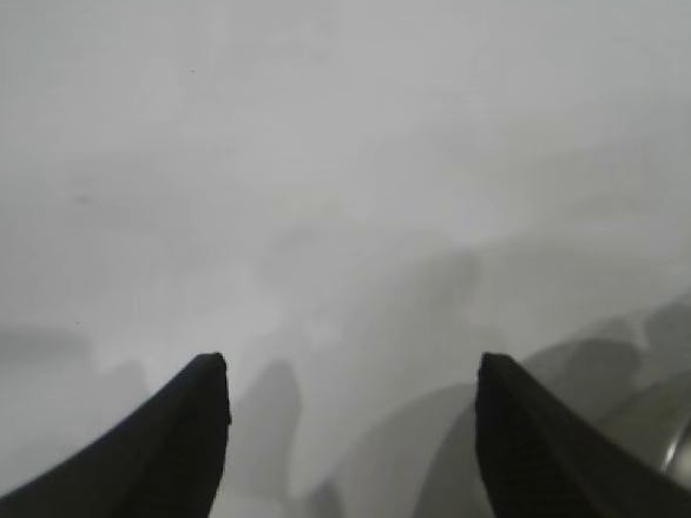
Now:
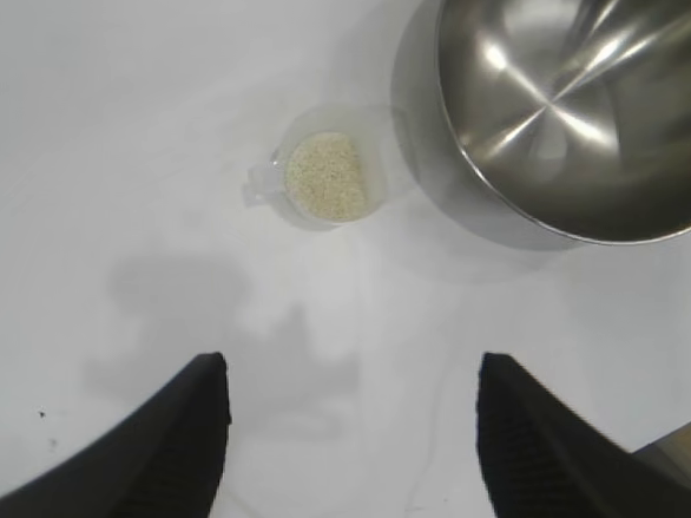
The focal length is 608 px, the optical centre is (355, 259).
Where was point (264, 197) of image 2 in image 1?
out of view
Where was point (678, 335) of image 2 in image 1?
out of view
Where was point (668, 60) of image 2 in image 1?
out of view
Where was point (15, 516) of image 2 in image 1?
on the gripper
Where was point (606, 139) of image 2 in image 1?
out of view
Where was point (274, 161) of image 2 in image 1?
out of view
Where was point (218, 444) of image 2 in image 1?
on the gripper
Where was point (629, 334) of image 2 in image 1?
out of view
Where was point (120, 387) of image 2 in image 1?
out of view
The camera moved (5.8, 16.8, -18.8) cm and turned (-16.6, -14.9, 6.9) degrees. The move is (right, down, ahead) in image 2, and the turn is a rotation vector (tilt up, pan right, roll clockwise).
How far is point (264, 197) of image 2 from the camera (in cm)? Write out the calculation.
In image 1: out of view, so can't triangulate
Depth ≈ 41.8 cm
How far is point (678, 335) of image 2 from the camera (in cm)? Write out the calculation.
In image 1: out of view, so can't triangulate
Depth ≈ 45.2 cm
